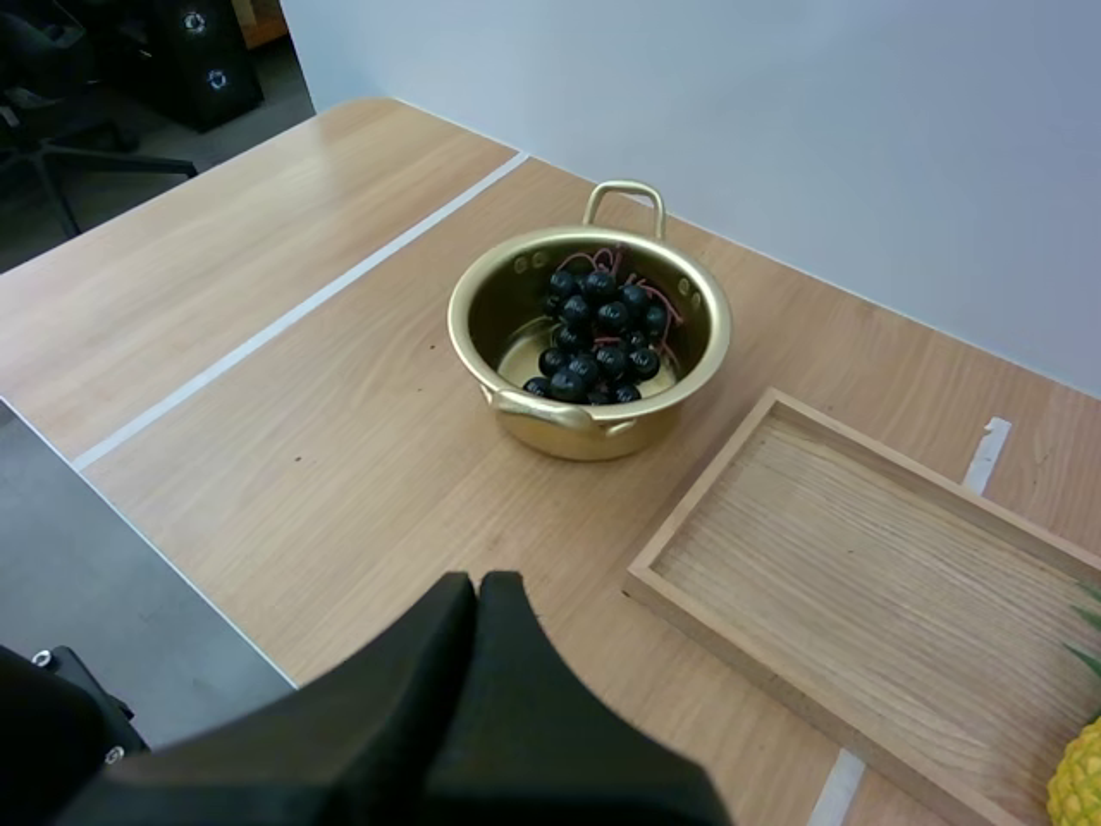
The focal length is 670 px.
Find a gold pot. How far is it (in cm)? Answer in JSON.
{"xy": [499, 326], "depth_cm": 44.7}
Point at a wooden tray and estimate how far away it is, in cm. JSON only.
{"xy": [881, 597], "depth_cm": 34.8}
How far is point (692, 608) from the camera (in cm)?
33.0
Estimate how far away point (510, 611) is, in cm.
10.0
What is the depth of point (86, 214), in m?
1.75
